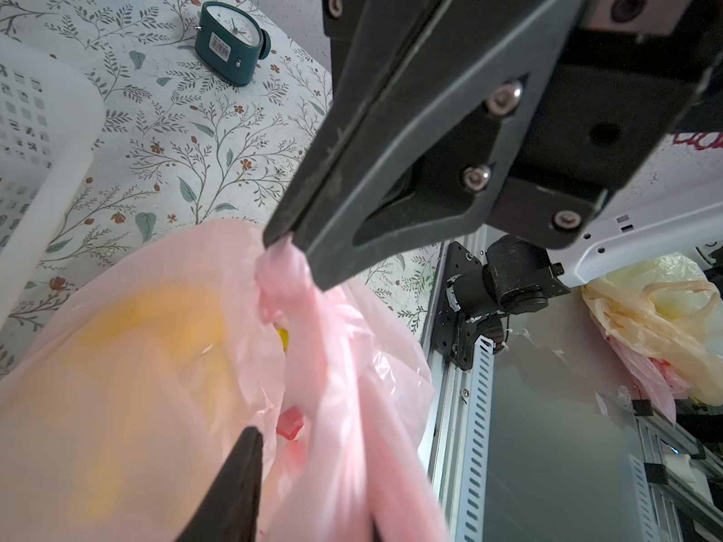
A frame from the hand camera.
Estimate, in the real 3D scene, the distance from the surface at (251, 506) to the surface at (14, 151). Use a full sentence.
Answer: The actual distance between the surface at (251, 506) and the surface at (14, 151) is close to 33.4 centimetres.
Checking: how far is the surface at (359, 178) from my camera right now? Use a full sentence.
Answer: Seen from the camera, the surface at (359, 178) lies at a depth of 6.7 centimetres.
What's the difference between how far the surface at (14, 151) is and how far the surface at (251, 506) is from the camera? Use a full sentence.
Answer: Taking the surface at (251, 506) as the reference, the surface at (14, 151) is farther away by 13.5 centimetres.
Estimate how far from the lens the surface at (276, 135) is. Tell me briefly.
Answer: The depth at the surface at (276, 135) is 41.4 centimetres.
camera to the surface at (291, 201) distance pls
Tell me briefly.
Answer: The surface at (291, 201) is at a depth of 6.8 centimetres.
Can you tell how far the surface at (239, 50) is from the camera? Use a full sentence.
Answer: The surface at (239, 50) lies at roughly 37.2 centimetres from the camera.
